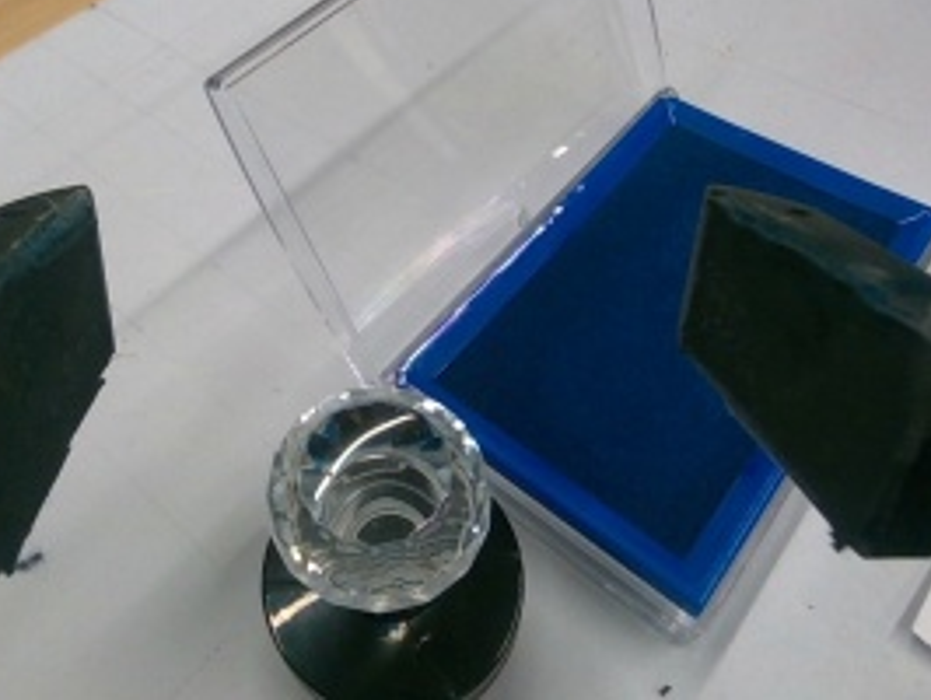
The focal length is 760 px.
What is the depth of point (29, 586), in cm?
17.8
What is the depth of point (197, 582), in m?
0.175
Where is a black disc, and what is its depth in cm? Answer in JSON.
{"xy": [425, 652], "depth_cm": 14.0}
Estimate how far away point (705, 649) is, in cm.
15.8
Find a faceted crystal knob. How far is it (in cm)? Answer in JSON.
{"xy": [397, 456], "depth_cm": 11.9}
